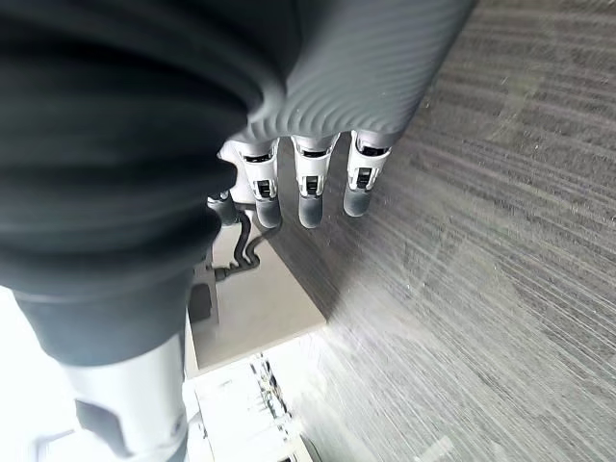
From where the picture was taken, pixel (x=291, y=43) is about 7 centimetres away.
From where the picture was taken, pixel (x=429, y=234) is about 68 centimetres away.
From where the picture was taken, pixel (x=472, y=168) is about 57 centimetres away.
From where the picture was taken, pixel (x=147, y=251) is about 6 centimetres away.
From where the picture was taken, pixel (x=334, y=405) is about 131 centimetres away.
From where the picture was taken, pixel (x=481, y=60) is about 51 centimetres away.
Looking through the camera, pixel (x=437, y=366) is about 75 centimetres away.
The 3D distance between pixel (x=334, y=405) and pixel (x=472, y=168) comes to 112 centimetres.
